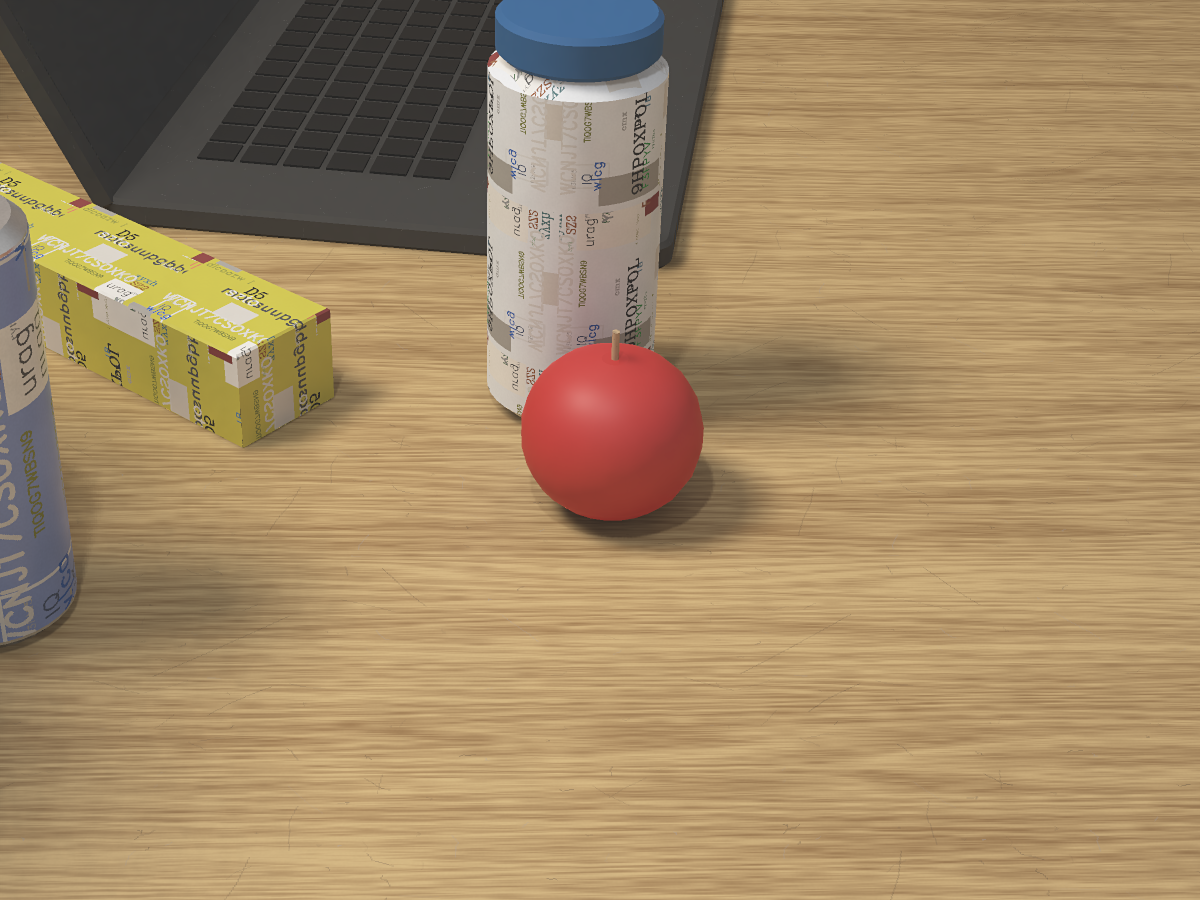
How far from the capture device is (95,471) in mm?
693

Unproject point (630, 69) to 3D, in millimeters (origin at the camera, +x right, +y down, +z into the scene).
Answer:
(10, -123, 652)

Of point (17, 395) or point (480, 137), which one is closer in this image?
point (17, 395)

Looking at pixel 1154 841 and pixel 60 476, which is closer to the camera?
pixel 1154 841

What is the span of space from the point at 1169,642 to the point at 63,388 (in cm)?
39.7

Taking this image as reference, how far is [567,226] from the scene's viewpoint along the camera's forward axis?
674 millimetres

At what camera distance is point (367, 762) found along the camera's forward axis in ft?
1.883

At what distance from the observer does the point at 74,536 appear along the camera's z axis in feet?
2.168

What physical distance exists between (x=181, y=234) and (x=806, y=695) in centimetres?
37.2

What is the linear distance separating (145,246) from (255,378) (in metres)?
0.089

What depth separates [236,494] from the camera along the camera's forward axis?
2.244ft

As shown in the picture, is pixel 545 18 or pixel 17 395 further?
pixel 545 18

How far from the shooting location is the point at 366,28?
1.006m

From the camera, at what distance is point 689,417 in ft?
2.154

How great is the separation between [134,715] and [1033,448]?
0.331 meters

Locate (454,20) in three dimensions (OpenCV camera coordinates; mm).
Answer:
(-73, -217, 1019)

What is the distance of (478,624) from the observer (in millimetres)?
629
